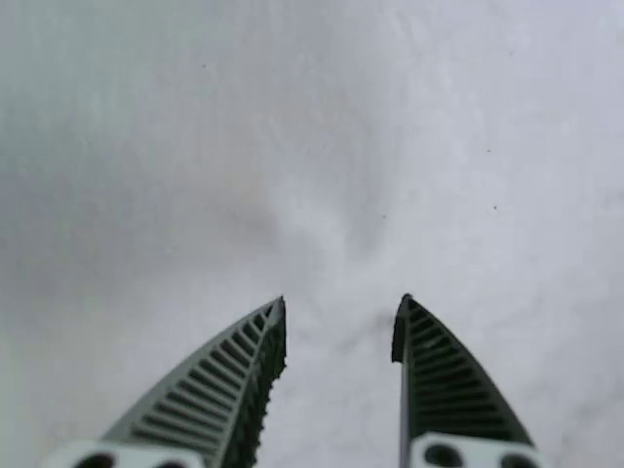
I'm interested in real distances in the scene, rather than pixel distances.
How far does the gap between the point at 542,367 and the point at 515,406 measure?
17 millimetres

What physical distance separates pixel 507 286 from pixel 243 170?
3.77 inches

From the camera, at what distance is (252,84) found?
0.13m

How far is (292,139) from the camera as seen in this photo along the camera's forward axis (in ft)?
0.44

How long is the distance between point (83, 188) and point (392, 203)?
0.10 meters

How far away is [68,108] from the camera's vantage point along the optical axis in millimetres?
130

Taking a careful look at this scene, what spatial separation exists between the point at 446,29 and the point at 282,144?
6.0 cm

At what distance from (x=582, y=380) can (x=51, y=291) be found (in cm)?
18.4

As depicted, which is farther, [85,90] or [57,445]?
[57,445]

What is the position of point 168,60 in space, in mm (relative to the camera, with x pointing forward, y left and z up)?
(129, 42, 51)

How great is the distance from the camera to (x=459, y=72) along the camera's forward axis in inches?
5.30

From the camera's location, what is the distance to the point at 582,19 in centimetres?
13.4

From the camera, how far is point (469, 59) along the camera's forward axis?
134 millimetres

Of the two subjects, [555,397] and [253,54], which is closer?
[253,54]

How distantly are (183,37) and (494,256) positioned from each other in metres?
0.12

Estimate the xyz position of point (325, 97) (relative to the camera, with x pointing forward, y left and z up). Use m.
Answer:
(0.133, -0.004, 0.042)

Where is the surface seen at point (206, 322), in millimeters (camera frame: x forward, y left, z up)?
(144, 34, -29)

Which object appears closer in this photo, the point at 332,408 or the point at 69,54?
the point at 69,54

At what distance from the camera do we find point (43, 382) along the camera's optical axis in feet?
0.48

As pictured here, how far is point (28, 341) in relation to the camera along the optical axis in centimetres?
14.3

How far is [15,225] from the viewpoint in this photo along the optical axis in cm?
13.6
